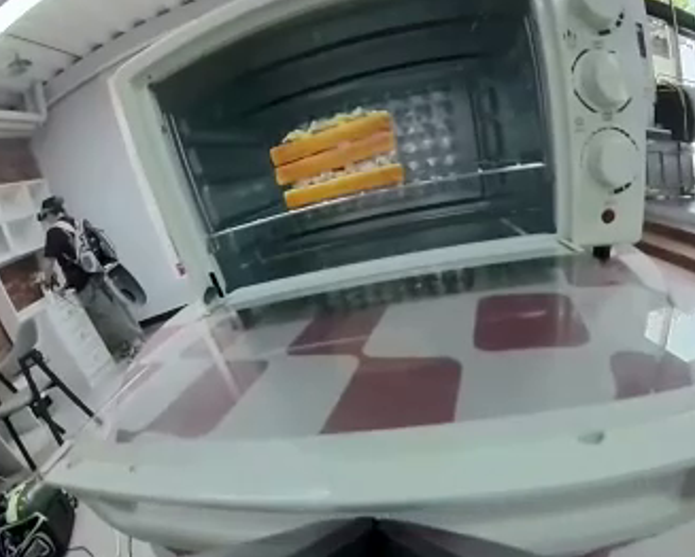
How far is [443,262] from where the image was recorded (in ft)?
0.885

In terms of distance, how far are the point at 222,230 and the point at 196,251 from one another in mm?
32

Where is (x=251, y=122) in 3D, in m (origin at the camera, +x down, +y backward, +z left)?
(-0.147, -0.297, 0.088)

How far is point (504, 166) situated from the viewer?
10.11 inches

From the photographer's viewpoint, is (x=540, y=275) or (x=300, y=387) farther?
(x=540, y=275)

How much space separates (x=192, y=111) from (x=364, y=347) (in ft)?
0.914

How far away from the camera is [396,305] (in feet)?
0.865

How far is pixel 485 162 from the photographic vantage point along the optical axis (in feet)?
0.863

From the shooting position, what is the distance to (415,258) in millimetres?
280

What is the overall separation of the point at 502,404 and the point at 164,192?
0.320m

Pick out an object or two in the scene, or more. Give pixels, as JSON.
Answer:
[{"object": "white handle bar", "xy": [436, 464]}]

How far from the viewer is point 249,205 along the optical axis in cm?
31.3

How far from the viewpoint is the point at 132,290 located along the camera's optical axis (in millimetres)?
3120

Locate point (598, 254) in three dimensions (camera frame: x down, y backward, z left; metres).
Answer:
(-0.034, -0.249, -0.224)

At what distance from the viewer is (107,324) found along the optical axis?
9.677 ft

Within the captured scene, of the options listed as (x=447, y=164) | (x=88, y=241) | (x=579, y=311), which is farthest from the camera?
(x=88, y=241)

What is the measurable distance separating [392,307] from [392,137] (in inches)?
5.90

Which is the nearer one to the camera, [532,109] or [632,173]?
[632,173]
